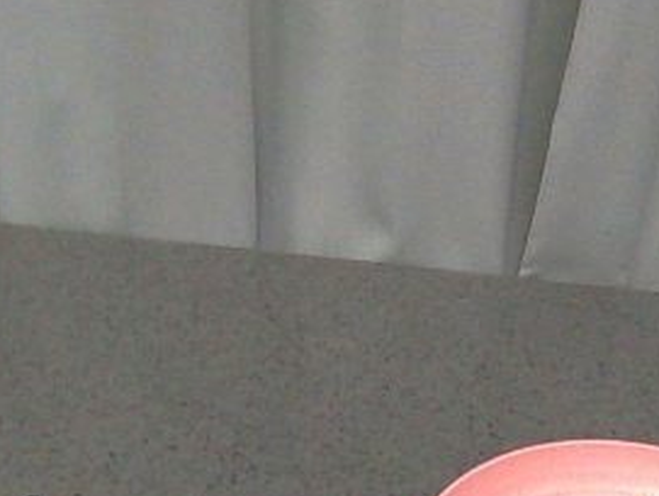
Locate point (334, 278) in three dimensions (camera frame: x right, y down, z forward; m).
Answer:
(0.004, 0.024, 0.722)

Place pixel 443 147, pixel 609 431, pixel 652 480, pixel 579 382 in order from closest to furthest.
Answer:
pixel 652 480
pixel 609 431
pixel 579 382
pixel 443 147

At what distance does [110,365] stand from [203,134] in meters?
0.191

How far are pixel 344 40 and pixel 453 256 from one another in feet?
0.585

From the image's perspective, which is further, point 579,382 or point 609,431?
point 579,382

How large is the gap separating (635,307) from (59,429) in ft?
1.348

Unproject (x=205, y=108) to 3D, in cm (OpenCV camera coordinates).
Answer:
(-8.7, -9.7, 70.5)

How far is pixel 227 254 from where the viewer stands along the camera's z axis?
74.9cm

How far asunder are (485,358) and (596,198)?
5.87 inches

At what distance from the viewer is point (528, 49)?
0.666 m

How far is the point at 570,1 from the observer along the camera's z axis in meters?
0.651

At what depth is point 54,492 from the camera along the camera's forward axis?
510mm

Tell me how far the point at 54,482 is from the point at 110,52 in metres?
0.319

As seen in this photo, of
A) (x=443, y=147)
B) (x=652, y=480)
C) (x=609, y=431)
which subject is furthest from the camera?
(x=443, y=147)

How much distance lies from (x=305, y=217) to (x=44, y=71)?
21.3 centimetres

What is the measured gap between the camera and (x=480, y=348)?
2.115ft

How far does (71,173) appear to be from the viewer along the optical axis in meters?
0.749

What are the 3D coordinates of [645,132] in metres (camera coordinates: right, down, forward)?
(0.216, -0.078, 0.666)

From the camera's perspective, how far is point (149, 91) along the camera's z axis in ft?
2.317

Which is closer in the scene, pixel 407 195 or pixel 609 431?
pixel 609 431

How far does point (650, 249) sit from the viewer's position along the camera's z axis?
2.341 feet

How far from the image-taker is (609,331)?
670mm
